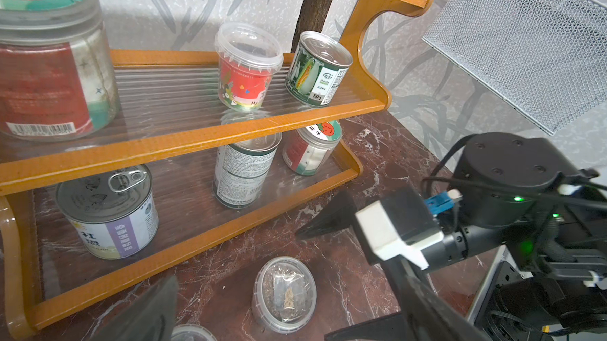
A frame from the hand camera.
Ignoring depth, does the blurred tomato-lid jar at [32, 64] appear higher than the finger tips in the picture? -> yes
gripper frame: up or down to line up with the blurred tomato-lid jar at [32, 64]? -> up
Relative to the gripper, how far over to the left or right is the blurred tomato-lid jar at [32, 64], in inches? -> 5.8 inches to the left
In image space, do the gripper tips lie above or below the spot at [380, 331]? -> above
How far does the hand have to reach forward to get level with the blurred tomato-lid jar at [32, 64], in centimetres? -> about 7.8 centimetres
